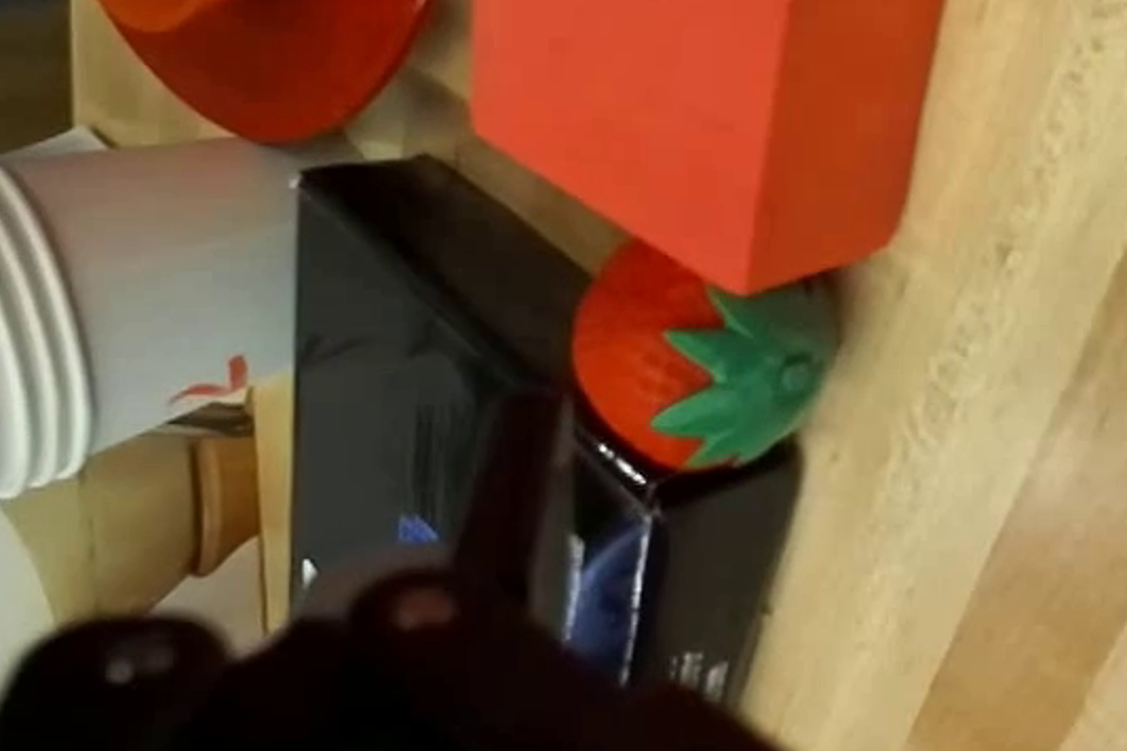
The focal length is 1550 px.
1. What's the spatial distance between the orange block near <699, 45> and the toy strawberry near <699, 361>? Use a full sentence.
The vector from the orange block near <699, 45> to the toy strawberry near <699, 361> has a length of 0.055 metres.
2. Tell me if the toy strawberry near <699, 361> would slide into a 0.02 metres opening without touching the sides.
no
3. Is the black box near <435, 287> or the toy strawberry near <699, 361> the nearer one? Use a full sentence.
The black box near <435, 287> and the toy strawberry near <699, 361> differ in depth, and the closer of them is the toy strawberry.
